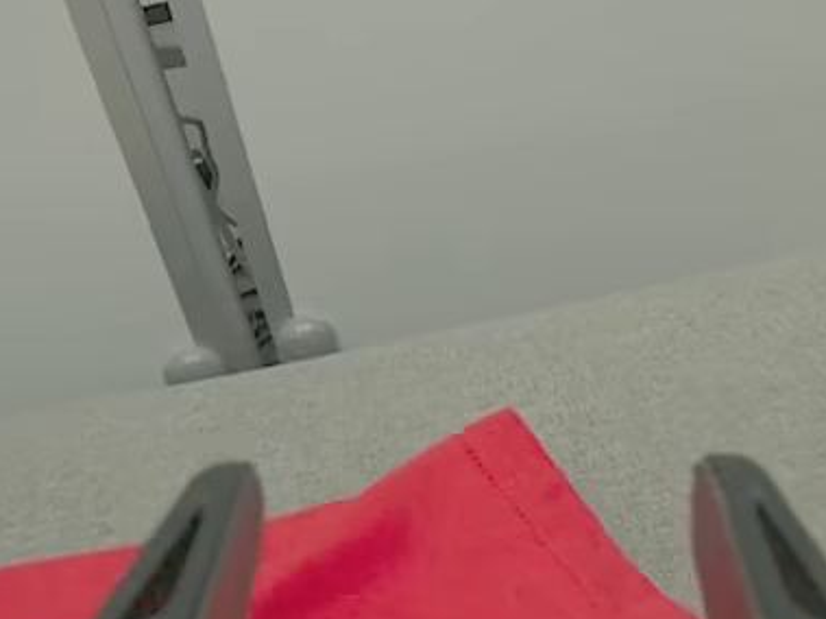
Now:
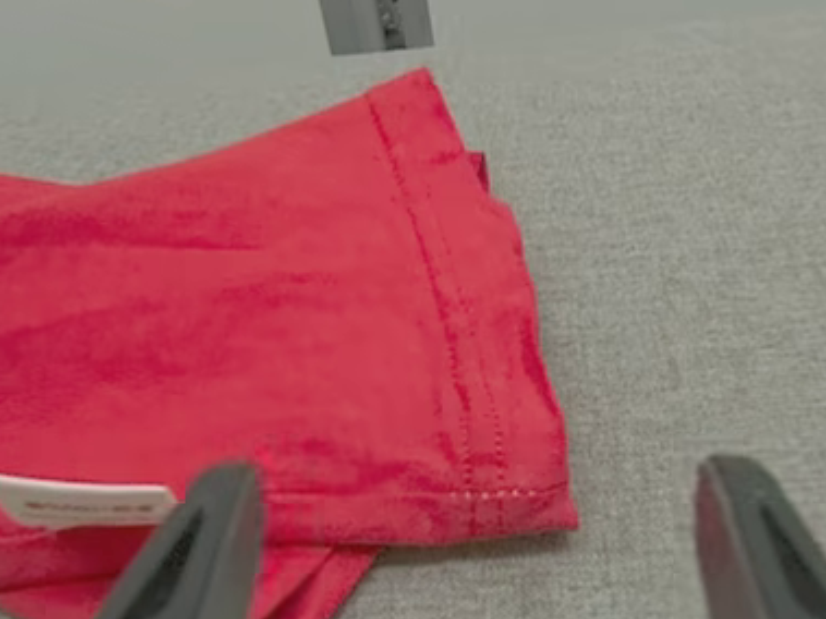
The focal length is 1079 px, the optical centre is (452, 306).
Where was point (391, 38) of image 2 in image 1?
[246, 301]
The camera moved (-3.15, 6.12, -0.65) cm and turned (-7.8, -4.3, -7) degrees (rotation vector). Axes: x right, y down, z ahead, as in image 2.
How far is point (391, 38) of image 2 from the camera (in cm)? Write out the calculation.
In image 1: (246, 301)
Lens distortion: small
Without the rotation = (246, 301) rotated by (7.8, 4.3, 7) degrees = (338, 134)
Shift in y = 134 - 38 = 96 px
Pixels from centre = 134 - 306 = -172 px
Depth = (focal length * move down - pixels from centre * move ahead) / shift = (1079 * 6.12 - (-172) * (-0.65)) / 96 = (6603.48 - 111.8) / 96 = 6491.68 / 96 = 67.6 cm
